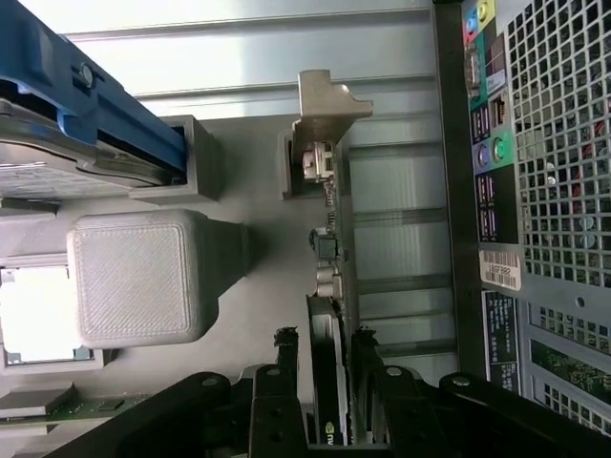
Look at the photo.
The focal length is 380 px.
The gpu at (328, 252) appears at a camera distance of 15.0 cm.
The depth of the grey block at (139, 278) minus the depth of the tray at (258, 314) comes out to -14.0 cm.
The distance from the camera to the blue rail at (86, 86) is 9.3 cm.
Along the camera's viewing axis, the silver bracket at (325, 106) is 9.7 cm out.
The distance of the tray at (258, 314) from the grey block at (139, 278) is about 14.5 cm.
